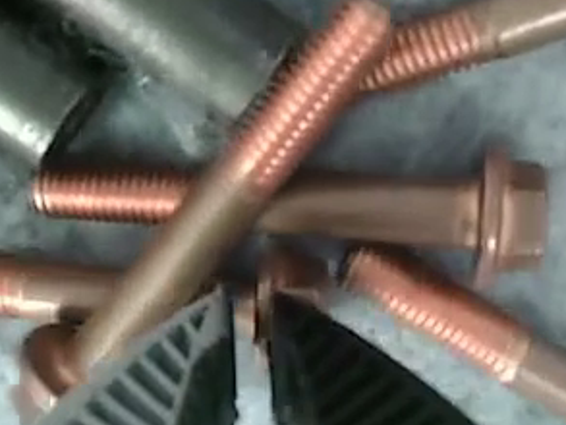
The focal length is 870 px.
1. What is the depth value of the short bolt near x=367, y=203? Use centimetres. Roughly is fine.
The estimated depth of the short bolt near x=367, y=203 from the camera is 14 cm.
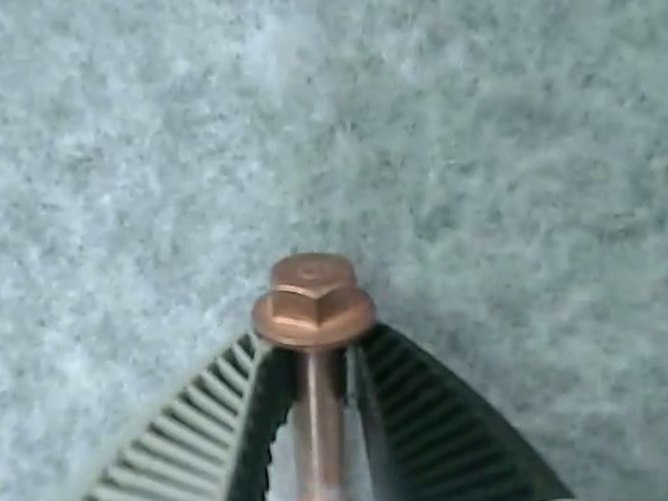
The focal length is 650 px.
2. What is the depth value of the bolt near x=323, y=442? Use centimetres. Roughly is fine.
The estimated depth of the bolt near x=323, y=442 from the camera is 12 cm.
